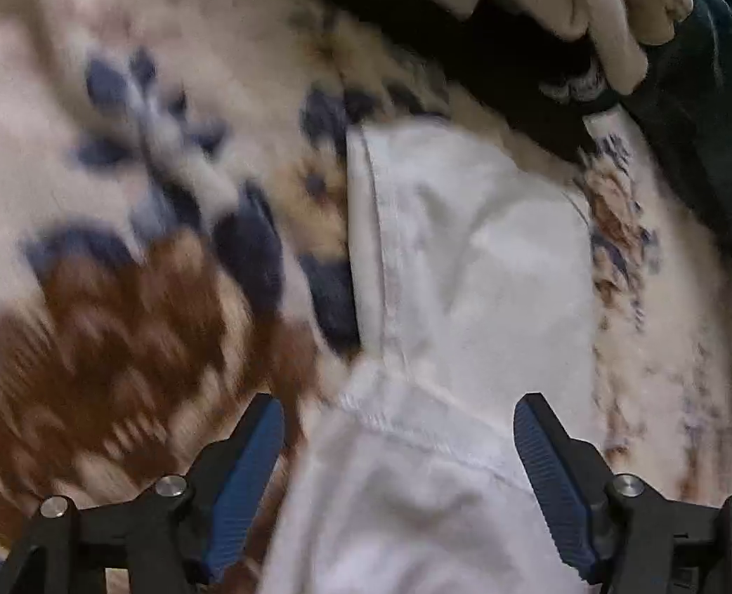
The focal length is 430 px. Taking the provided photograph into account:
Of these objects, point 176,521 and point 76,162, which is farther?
point 76,162

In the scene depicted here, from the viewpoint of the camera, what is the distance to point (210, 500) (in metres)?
0.072

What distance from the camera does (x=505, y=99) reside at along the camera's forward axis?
237 millimetres

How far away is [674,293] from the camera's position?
369mm

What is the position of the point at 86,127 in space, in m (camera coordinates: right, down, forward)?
(-0.092, -0.053, 0.109)

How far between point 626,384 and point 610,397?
0.100 ft

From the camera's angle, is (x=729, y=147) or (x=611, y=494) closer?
(x=611, y=494)

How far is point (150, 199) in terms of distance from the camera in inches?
4.73

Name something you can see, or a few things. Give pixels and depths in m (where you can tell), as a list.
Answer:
- white garment (449, 300)
- floral blanket (63, 104): 0.105 m

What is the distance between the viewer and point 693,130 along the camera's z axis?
0.368 meters

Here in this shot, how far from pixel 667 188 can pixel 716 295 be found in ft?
0.764

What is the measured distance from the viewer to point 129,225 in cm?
11.5

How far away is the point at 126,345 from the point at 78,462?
1.47 inches

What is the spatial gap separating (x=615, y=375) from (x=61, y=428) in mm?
307

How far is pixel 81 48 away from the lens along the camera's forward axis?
0.109m

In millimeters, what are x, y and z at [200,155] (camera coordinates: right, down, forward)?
(-56, -47, 132)

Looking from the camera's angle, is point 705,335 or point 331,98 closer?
point 331,98

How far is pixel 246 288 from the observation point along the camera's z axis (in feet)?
0.440
